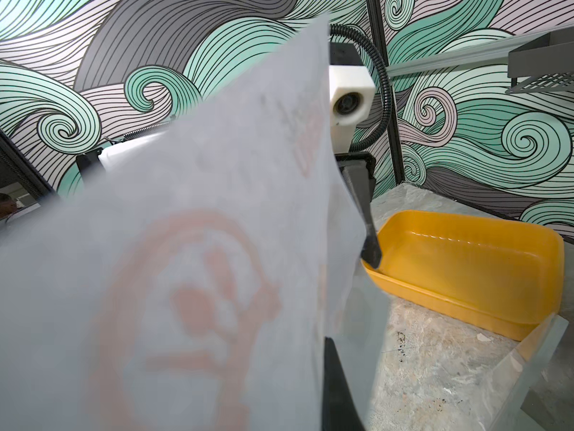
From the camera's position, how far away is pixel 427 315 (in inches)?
18.36

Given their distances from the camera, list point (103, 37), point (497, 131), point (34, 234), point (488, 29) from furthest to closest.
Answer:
point (103, 37) > point (497, 131) > point (488, 29) > point (34, 234)

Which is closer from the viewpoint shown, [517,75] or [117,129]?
[517,75]

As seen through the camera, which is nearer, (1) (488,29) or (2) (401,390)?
(2) (401,390)

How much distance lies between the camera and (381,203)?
0.857 m

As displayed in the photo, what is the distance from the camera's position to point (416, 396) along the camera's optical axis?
0.371 m

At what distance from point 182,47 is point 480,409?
91.9cm

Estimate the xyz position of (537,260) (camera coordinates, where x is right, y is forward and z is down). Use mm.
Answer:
(534, 458, 89)

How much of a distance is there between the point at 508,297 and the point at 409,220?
292 mm

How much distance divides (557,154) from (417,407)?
1.812 ft

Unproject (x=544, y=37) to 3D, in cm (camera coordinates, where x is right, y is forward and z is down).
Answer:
(45.2, 37.3, -29.3)

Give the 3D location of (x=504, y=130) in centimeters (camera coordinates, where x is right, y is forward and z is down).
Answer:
(52.7, 52.7, -19.2)

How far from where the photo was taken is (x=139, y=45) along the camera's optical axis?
625 mm

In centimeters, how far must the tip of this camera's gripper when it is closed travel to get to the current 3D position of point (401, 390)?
40.8

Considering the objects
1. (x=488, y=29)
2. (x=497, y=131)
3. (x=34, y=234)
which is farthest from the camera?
(x=497, y=131)

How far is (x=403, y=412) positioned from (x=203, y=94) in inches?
31.23

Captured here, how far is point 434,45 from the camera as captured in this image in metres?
0.608

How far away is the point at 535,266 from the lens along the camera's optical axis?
1.483ft

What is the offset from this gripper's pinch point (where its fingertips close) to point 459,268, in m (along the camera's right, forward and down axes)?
(0.390, 0.427, 0.066)

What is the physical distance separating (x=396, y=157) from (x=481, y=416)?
2.517ft

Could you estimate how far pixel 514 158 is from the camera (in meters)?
0.530

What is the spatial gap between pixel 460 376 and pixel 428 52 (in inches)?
28.71

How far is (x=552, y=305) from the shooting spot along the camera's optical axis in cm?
35.7

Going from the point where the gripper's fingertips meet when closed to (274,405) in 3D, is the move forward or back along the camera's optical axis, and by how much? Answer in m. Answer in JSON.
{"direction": "back", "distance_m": 0.030}

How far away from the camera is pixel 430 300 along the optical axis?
45.5 centimetres

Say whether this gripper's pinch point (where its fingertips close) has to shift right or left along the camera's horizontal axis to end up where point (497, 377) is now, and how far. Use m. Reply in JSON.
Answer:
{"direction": "right", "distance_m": 0.320}

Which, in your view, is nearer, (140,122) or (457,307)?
(457,307)
